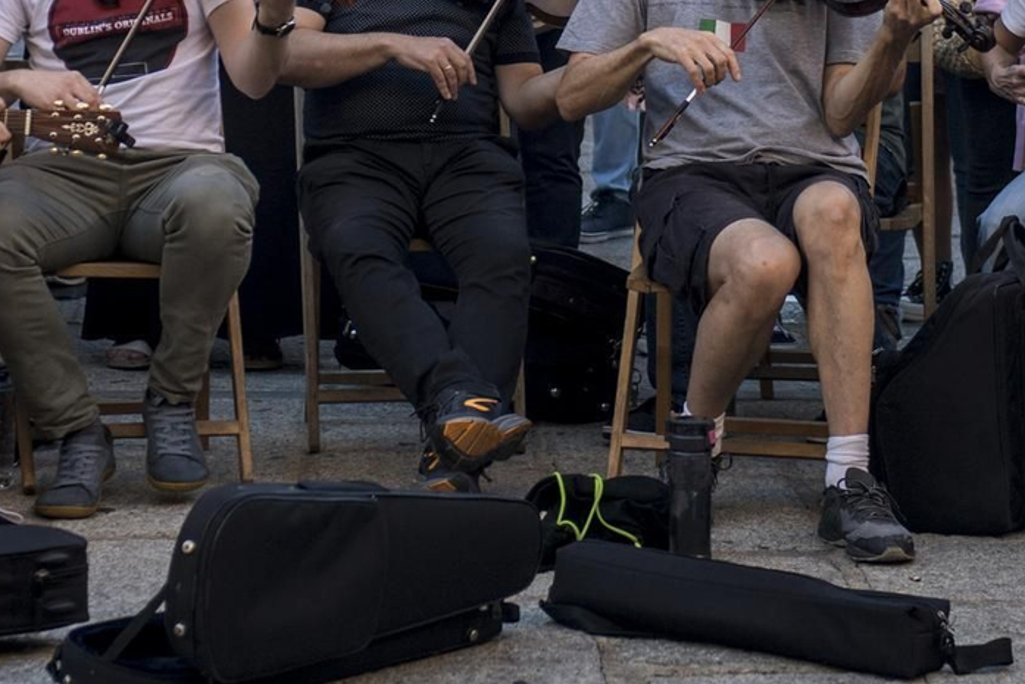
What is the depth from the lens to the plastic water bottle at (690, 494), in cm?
572.3
